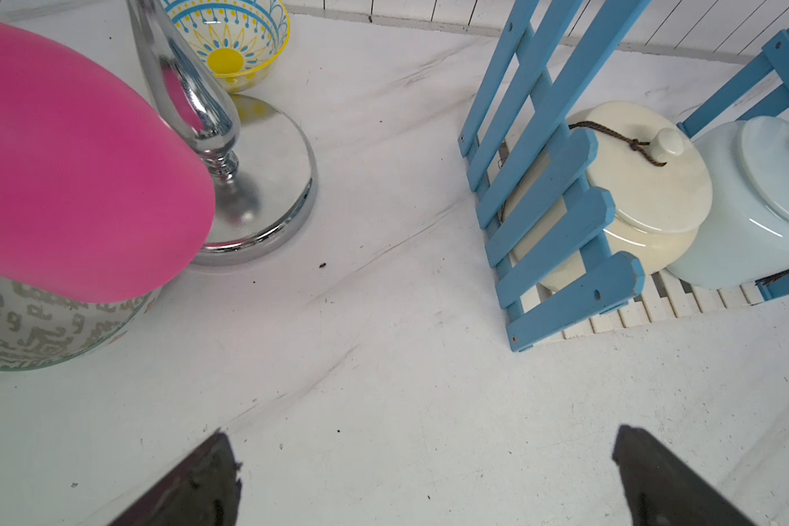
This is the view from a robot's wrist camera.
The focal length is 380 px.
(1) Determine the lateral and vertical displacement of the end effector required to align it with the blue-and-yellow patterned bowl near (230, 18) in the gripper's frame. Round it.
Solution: 18 cm to the left, then 9 cm up.
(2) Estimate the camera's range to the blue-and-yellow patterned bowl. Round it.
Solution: 37 cm.
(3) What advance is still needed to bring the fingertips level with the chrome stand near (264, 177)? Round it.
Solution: 24 cm.
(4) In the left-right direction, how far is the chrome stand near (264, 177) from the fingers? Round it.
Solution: 13 cm to the left.
